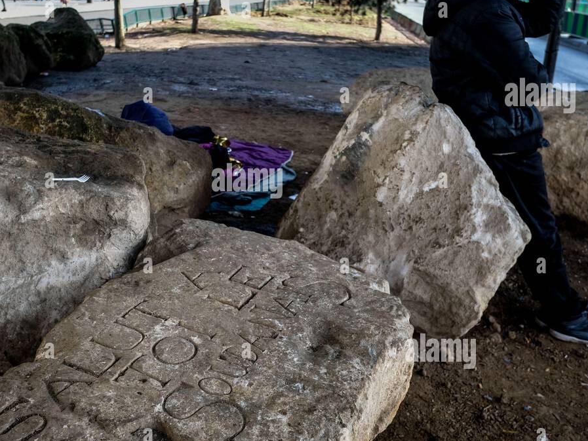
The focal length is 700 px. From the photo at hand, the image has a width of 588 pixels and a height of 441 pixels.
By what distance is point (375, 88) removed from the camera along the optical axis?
4.34 metres

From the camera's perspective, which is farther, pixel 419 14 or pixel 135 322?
pixel 419 14

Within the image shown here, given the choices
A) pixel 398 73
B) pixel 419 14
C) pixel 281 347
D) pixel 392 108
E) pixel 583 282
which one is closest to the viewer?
pixel 281 347

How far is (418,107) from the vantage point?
4089mm

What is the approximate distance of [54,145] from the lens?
4.02 metres

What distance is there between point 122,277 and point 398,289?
5.19 feet

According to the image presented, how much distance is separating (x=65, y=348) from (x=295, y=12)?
3281cm

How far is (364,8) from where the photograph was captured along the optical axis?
2249cm

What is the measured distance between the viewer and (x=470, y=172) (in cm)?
392

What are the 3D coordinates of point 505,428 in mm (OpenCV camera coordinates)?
(1067, 1053, 3613)

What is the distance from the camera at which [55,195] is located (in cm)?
344

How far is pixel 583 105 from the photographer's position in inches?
267

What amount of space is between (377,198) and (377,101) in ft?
2.05

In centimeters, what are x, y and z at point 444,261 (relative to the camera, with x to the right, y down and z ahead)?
(83, 23, 394)

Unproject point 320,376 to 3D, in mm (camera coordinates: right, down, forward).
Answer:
(99, 594, 2673)

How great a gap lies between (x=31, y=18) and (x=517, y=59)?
2492 cm

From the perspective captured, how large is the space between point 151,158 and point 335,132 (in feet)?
15.5

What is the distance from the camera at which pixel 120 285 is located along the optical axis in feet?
10.6

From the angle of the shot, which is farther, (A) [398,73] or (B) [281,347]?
(A) [398,73]

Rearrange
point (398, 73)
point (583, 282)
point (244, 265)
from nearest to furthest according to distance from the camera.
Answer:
point (244, 265) < point (583, 282) < point (398, 73)

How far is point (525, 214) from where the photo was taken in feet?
13.4

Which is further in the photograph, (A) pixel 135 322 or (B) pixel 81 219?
(B) pixel 81 219

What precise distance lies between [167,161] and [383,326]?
296 cm
